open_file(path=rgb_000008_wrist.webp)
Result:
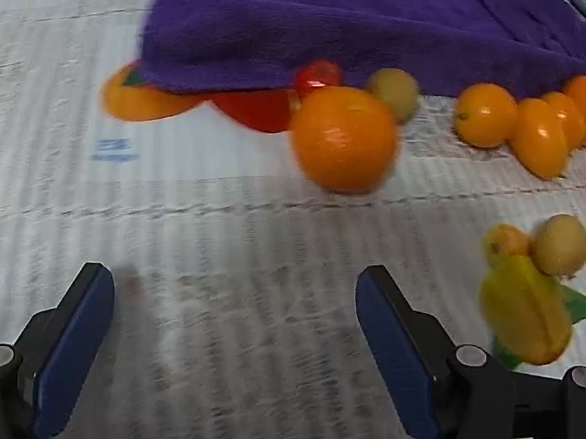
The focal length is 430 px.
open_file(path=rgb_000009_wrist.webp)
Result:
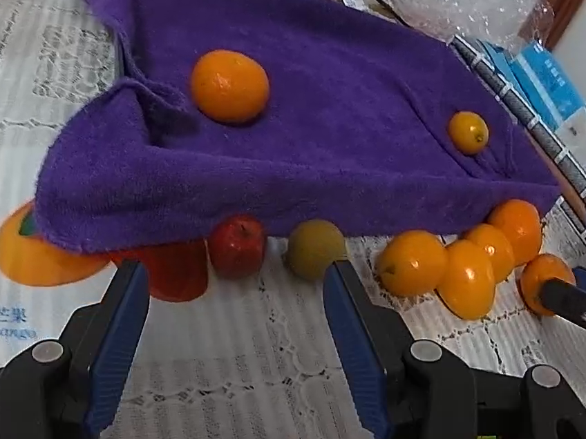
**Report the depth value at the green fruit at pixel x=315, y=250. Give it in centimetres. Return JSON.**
{"value_cm": 17}

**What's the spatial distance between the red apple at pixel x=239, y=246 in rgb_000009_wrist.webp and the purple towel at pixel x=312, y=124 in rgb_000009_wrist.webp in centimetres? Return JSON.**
{"value_cm": 12}

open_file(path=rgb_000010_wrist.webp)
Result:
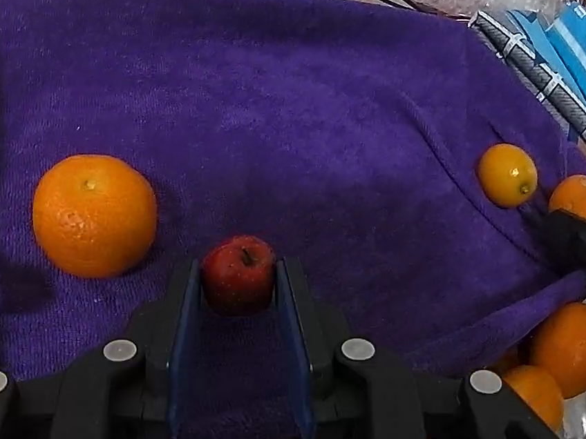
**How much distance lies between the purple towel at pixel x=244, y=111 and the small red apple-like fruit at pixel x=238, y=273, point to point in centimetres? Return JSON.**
{"value_cm": 11}

